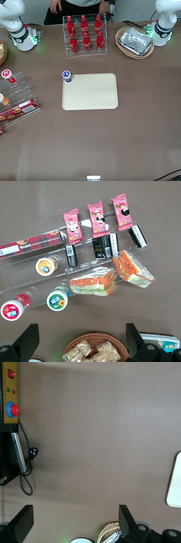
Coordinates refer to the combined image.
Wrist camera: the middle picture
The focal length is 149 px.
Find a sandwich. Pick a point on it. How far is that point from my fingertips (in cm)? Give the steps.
Where the fingertips would meet: pixel (83, 324), depth ≈ 15.5 cm
Sandwich: pixel (131, 269), depth ≈ 38.6 cm
Ahead = object depth − fingertip depth = 38.6 − 15.5 = 23.1 cm
Right of the fingertips ≈ 11.0 cm
Down from the fingertips ≈ -6.4 cm
Distance = √(ahead² + right² + down²) = √(23.1² + 11.0² + (-6.4)²) = 26.4 cm
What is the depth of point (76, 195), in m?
0.580
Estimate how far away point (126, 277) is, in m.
0.388
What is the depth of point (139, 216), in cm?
60.3
